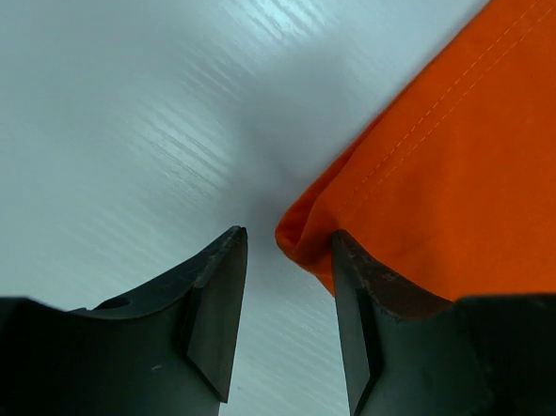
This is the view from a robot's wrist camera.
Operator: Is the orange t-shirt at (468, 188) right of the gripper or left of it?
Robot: right
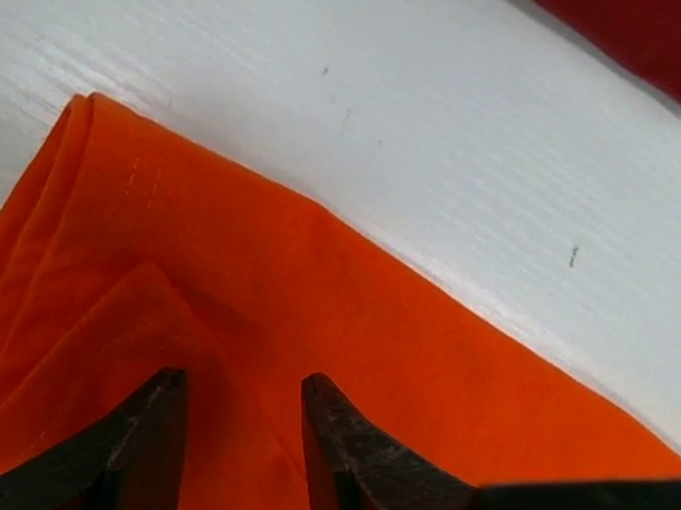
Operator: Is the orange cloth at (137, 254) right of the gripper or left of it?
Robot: left
